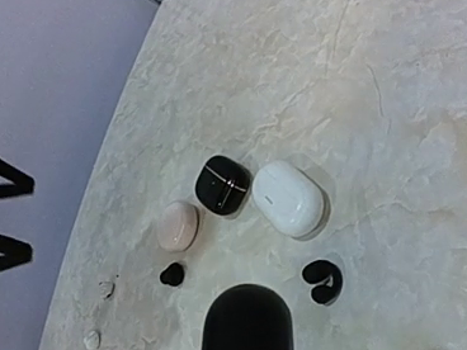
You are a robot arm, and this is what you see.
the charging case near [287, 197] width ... 3.9 centimeters.
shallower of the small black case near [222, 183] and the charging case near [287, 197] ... The charging case.
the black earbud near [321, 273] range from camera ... 26.6 centimeters.
